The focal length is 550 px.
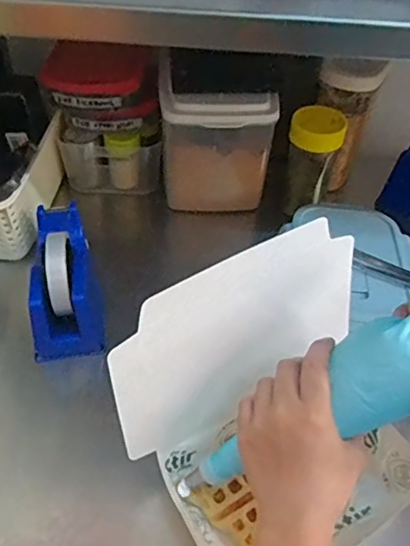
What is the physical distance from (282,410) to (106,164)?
443 mm

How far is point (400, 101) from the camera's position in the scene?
72.2 centimetres

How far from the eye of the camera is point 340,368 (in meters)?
0.388

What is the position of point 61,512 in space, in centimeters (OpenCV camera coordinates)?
(-12.6, 21.1, 47.9)

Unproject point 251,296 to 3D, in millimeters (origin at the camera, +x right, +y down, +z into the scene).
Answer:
(36, 18, 436)

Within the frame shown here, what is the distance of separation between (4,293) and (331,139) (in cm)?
43.1

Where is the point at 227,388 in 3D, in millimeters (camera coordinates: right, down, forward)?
(20, 101, 482)

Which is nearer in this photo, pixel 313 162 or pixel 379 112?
pixel 313 162

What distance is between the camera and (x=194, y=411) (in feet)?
1.535

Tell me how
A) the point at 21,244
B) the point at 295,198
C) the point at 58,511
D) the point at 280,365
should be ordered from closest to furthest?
the point at 280,365 → the point at 58,511 → the point at 21,244 → the point at 295,198

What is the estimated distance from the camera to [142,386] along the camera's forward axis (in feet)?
1.351

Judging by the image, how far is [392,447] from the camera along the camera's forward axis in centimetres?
48.2

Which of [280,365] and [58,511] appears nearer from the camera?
[280,365]

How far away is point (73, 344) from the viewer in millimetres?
566

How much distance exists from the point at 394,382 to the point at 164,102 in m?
0.416

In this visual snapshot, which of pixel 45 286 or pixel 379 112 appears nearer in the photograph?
pixel 45 286

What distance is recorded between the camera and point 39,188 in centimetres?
71.2

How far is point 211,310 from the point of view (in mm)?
418

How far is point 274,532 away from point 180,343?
0.144 m

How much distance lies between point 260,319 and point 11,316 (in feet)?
1.165

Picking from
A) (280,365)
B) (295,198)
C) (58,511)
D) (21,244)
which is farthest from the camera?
(295,198)

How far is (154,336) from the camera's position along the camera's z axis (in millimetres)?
393

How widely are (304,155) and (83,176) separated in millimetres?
289
